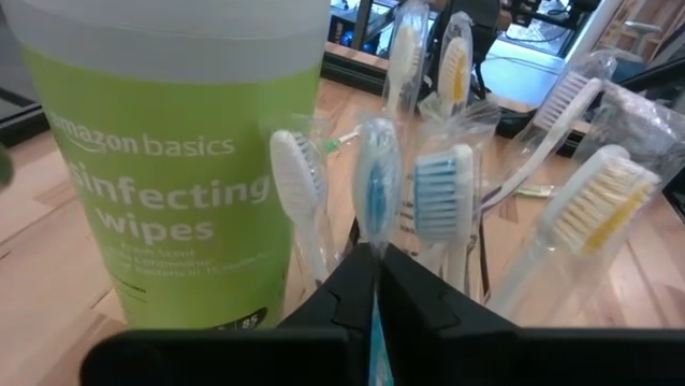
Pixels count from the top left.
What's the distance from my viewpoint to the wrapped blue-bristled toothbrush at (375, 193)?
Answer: I'd say 100 mm.
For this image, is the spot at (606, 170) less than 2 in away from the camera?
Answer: no
